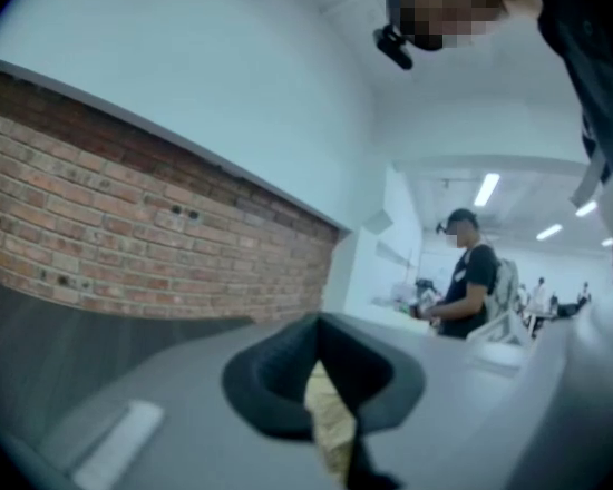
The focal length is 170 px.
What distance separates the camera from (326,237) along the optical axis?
4.094 feet

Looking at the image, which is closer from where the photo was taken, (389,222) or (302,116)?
(302,116)

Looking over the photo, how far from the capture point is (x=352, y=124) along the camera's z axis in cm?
109.0

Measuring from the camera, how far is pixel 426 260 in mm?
3188

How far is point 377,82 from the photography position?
1.26m

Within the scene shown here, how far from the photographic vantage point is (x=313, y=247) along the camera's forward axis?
1.15m

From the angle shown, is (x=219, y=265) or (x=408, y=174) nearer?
(x=219, y=265)

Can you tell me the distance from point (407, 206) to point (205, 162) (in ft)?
10.63

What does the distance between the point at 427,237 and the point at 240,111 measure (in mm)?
6430

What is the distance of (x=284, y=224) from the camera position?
93.6cm

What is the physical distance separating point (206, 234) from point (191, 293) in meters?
0.25

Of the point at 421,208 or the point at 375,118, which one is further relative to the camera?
the point at 421,208

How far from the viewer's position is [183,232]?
0.57 metres

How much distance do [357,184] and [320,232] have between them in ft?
1.61

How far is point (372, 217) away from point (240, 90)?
1.14 metres

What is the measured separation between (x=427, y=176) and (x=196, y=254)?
11.776 ft

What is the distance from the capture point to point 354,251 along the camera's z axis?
1.25 metres

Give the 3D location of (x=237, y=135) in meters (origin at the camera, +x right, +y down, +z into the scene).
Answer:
(-0.262, -0.405, 0.530)

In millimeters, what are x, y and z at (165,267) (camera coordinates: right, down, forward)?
(-531, 95, 535)

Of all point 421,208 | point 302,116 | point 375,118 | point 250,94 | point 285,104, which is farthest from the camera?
point 421,208

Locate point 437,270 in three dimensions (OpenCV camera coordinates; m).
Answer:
(2.769, 0.585, 3.000)

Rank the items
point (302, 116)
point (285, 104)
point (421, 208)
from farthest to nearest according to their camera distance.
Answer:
point (421, 208)
point (302, 116)
point (285, 104)

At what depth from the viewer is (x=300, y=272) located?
1.09 meters
